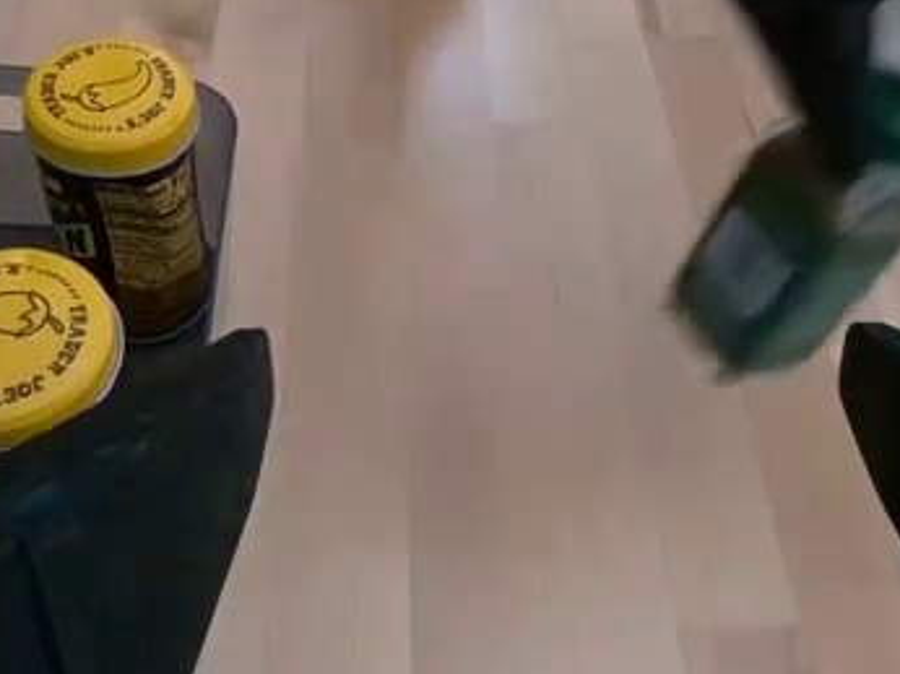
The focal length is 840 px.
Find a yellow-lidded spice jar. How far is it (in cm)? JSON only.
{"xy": [113, 89], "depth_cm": 24.6}
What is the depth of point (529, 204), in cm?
39.7
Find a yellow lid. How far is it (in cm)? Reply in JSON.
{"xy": [9, 339], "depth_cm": 19.4}
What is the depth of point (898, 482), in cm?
9.4
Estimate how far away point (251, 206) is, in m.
0.37
